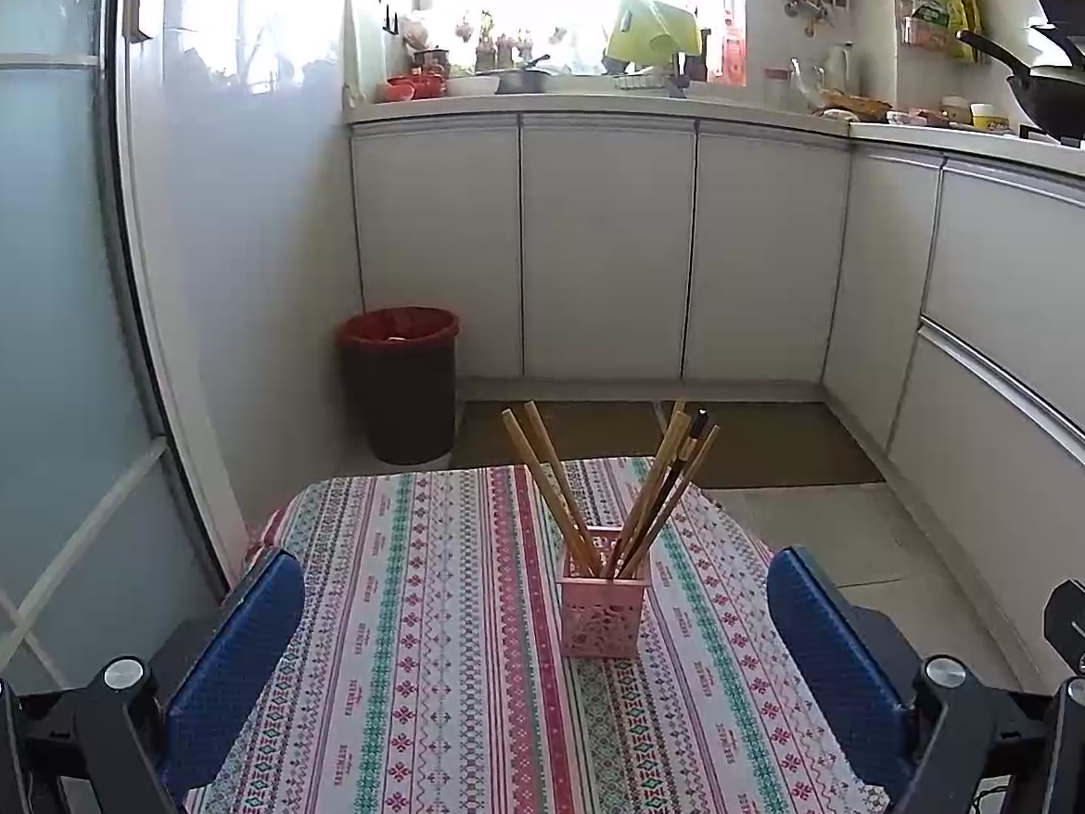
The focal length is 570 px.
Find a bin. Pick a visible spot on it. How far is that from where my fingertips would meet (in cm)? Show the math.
Where the fingertips would meet: pixel (537, 545), depth ≈ 13.1 cm
Bin: pixel (397, 352), depth ≈ 112.3 cm
Ahead = object depth - fingertip depth = 112.3 - 13.1 = 99.2 cm
Right of the fingertips ≈ -28.3 cm
Down from the fingertips ≈ -12.1 cm
Total distance = √(ahead² + right² + down²) = √(99.2² + (-28.3)² + (-12.1)²) = 103.9 cm
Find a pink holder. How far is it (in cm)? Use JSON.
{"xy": [597, 611], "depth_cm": 45.7}
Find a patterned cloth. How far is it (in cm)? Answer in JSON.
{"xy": [438, 800], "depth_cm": 35.0}
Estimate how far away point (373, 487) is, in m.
0.728
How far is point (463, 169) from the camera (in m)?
1.232
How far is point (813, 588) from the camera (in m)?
0.092
